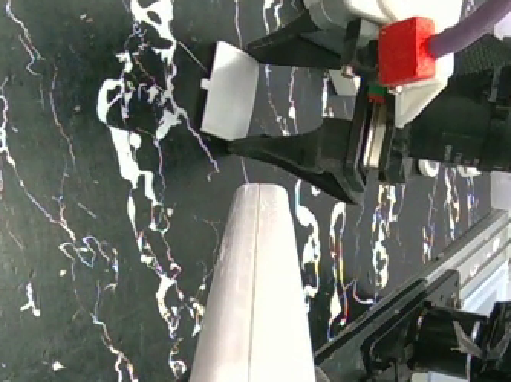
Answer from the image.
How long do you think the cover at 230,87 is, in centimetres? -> 5.0 centimetres
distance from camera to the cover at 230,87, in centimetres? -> 36.1 centimetres
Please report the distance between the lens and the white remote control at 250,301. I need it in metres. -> 0.107 metres
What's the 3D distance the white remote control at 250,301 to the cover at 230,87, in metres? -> 0.279 metres
